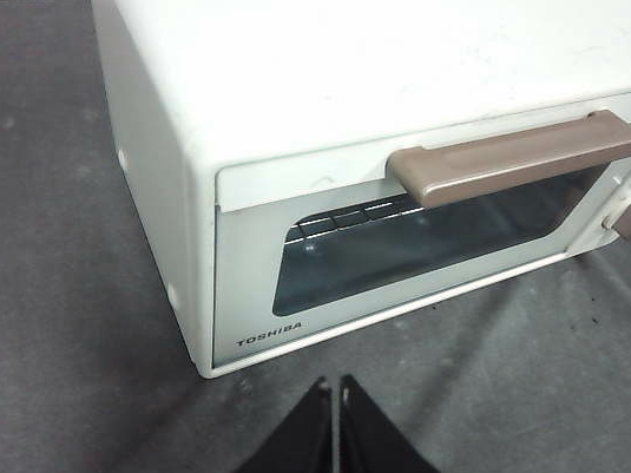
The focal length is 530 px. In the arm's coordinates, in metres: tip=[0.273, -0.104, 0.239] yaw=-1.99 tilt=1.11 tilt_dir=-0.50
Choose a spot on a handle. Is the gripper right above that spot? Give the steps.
Handle: pixel (444, 175)
Where the gripper would land: below the image
Offset right in the image ≈ 0.046 m
Offset up in the image ≈ 0.103 m
Image right, in the arm's axes = (cos(yaw), sin(yaw)) = (cos(-1.99), sin(-1.99)) = (-0.407, -0.913)
Image up, in the arm's axes = (-sin(yaw), cos(yaw)) = (0.913, -0.407)
Move = offset right · image right + offset up · image up = 0.046 · (-0.407, -0.913) + 0.103 · (0.913, -0.407) = (0.075, -0.084) m
Goal = tip + move = (0.273, -0.104) + (0.075, -0.084) = (0.348, -0.188) m
Length of the move = √(0.075² + (-0.084)²) = 0.113 m
Lined up (within 0.02 m)? 0.113 ≥ 0.02, so no
